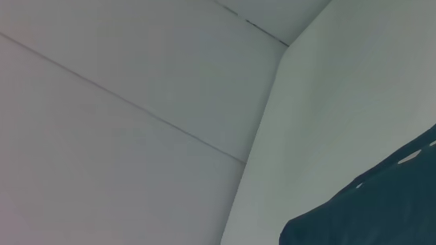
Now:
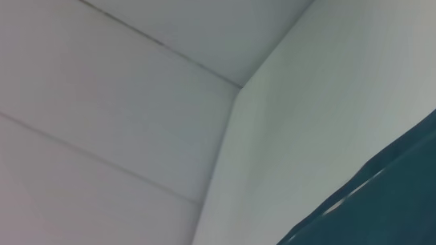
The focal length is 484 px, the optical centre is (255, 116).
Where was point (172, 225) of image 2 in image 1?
[215, 180]
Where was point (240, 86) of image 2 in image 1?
[287, 45]
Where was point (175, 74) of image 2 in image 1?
[222, 29]
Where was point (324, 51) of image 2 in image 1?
[384, 9]
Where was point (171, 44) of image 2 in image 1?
out of view
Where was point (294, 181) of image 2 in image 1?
[347, 145]
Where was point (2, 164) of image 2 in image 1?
[52, 111]
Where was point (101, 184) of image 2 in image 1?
[147, 136]
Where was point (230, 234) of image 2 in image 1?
[275, 193]
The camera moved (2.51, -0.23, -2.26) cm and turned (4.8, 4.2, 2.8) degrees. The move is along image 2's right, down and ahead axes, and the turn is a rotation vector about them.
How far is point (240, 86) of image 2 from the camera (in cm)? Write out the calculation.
In image 1: (287, 45)
Lens distortion: small
Corrected for the turn = (287, 45) rotated by (-4.8, -4.2, -2.8) degrees = (249, 86)
Disparity in x = 249 - 240 = 9 px, too small to triangulate
Estimated depth ≈ 138.9 cm
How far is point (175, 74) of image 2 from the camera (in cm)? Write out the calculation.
In image 1: (222, 29)
Lens distortion: small
Corrected for the turn = (222, 29) rotated by (-4.8, -4.2, -2.8) degrees = (183, 72)
Disparity in x = 183 - 175 = 8 px, too small to triangulate
Estimated depth ≈ 131.2 cm
